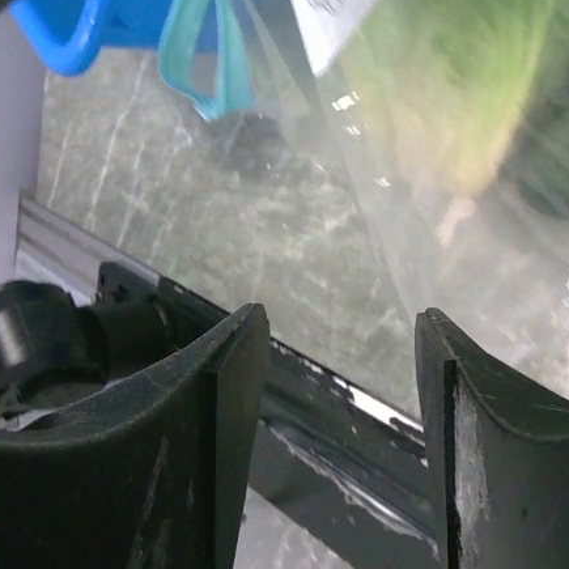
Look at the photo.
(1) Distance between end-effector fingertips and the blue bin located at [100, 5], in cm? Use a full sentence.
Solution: The distance separating the blue bin located at [100, 5] from the fingertips is 24.2 cm.
